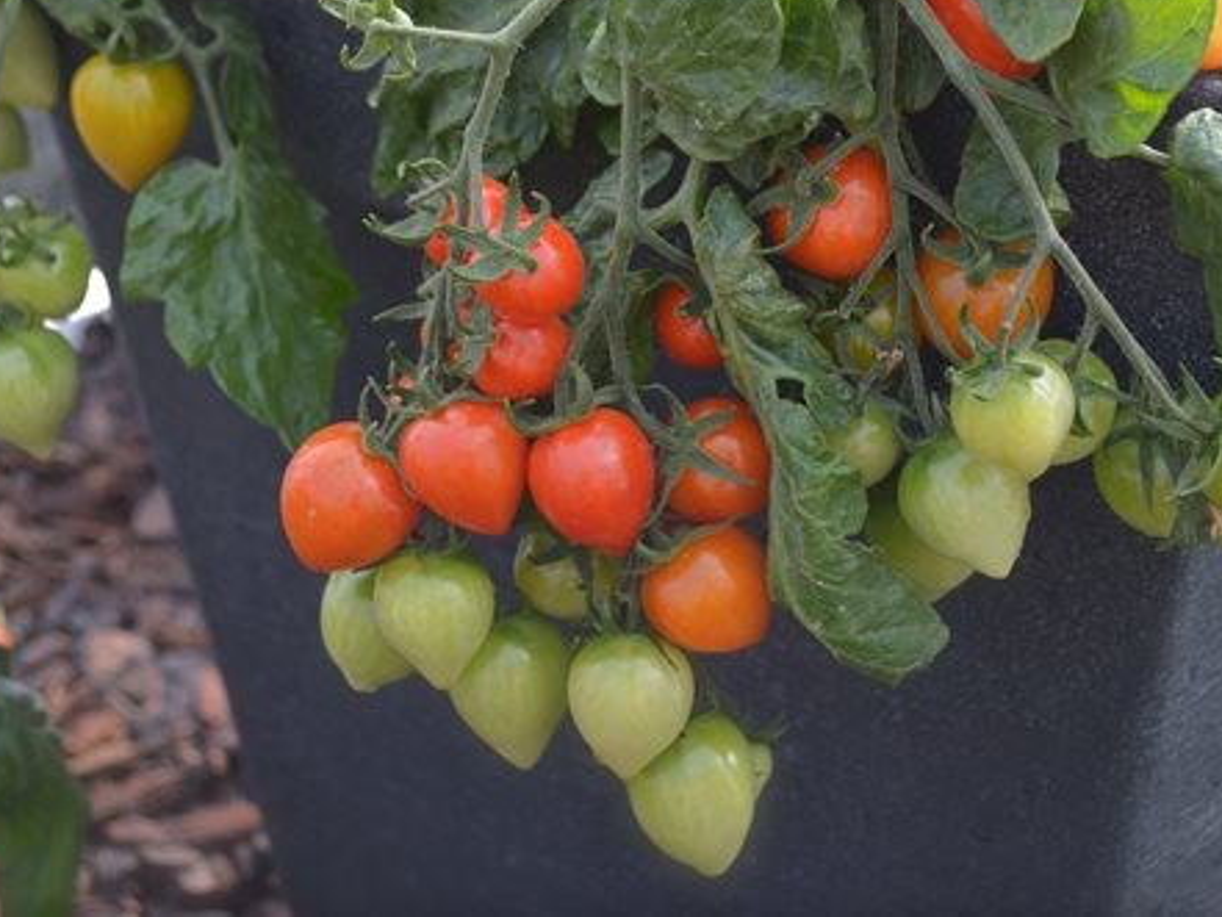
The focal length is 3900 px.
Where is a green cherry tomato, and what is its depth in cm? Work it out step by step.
Position in the image: (702, 793)
Edge pixels: (674, 860), (732, 721)
Apparent span = √((732 - 674)² + (860 - 721)²) = 151 px
Physical span ≈ 3.2 cm
Depth = focal length × physical span / apparent span = 3900 × 3.2 / 151 = 82.6 cm
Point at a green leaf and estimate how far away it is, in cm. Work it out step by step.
Position in the image: (807, 461)
Edge pixels: (713, 195), (885, 677)
Apparent span = √((885 - 713)² + (677 - 195)²) = 512 px
Physical span ≈ 10.7 cm
Depth = focal length × physical span / apparent span = 3900 × 10.7 / 512 = 81.5 cm
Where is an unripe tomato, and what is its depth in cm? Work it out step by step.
Position in the image: (516, 688)
Edge pixels: (502, 760), (530, 616)
Apparent span = √((530 - 502)² + (760 - 616)²) = 147 px
Physical span ≈ 3.2 cm
Depth = focal length × physical span / apparent span = 3900 × 3.2 / 147 = 84.9 cm
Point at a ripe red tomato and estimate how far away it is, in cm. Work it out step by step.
Position in the image: (594, 480)
Edge pixels: (586, 416), (608, 552)
Apparent span = √((608 - 586)² + (552 - 416)²) = 138 px
Physical span ≈ 2.8 cm
Depth = focal length × physical span / apparent span = 3900 × 2.8 / 138 = 79.1 cm
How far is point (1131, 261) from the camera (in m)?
0.84
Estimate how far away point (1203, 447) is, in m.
0.80
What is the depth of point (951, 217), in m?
0.82
